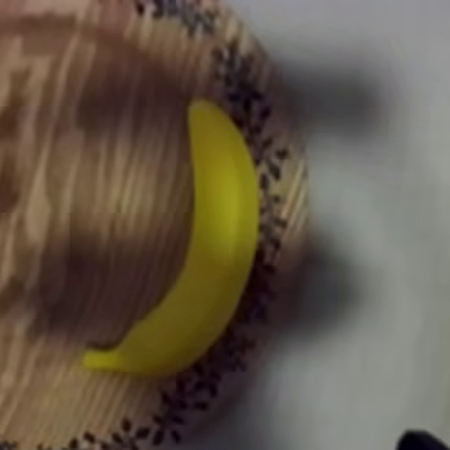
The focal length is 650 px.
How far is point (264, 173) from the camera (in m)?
0.32
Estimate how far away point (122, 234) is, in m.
0.34
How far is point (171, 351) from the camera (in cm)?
30.9
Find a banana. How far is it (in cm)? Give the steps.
Position in the image: (181, 327)
Endpoints: (142, 374), (242, 139)
Span in the image = √((242 - 142)² + (374 - 139)²) = 255 px
Real span ≈ 12.4 cm
Distance from the camera = focal length × real span / span in the image = 650 × 12.4 / 255 = 31.6 cm
